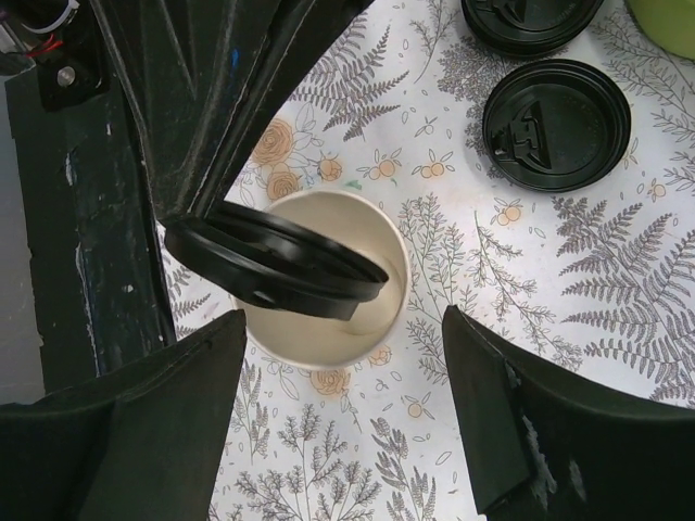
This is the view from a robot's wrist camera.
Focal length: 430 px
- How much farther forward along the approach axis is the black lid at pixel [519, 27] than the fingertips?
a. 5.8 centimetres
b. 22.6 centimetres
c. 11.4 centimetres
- b.
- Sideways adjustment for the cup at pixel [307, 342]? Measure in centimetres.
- left: 1.9 centimetres
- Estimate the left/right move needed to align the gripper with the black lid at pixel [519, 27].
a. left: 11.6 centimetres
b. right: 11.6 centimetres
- b.
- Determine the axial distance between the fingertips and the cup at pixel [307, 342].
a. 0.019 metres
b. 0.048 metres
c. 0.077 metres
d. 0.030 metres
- d.
